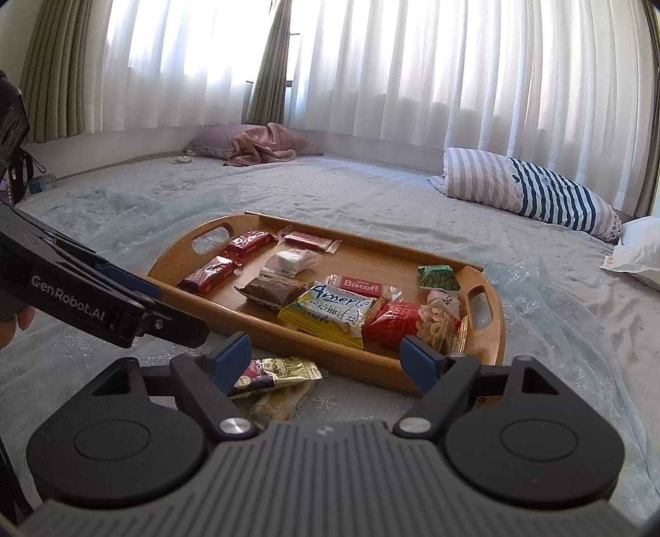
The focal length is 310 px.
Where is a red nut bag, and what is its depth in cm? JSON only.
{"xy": [396, 324], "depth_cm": 24.1}
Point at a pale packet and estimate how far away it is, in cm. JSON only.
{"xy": [281, 403], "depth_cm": 18.0}
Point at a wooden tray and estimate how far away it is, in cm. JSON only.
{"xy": [491, 331], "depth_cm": 25.4}
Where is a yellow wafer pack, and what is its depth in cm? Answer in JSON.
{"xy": [330, 310], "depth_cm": 27.1}
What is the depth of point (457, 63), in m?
1.265
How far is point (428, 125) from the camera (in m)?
1.481
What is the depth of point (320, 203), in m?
0.686
